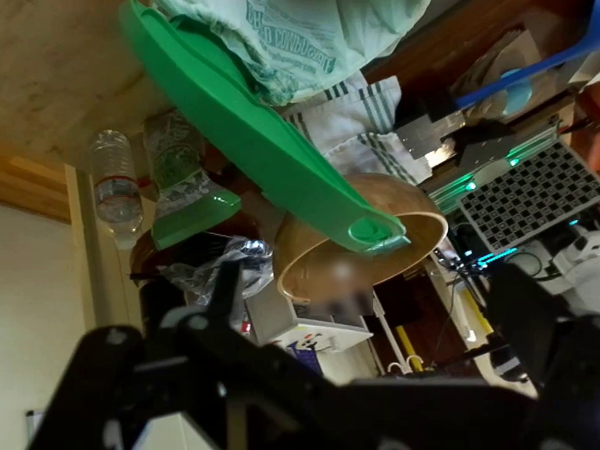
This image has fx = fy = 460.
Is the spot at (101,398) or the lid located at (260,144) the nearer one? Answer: The spot at (101,398).
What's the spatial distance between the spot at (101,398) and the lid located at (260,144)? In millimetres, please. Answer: About 134 mm.
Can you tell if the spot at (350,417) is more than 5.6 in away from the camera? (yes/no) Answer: No.
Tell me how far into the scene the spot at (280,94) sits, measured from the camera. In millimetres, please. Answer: About 435 mm.
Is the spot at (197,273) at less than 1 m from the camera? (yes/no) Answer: Yes.
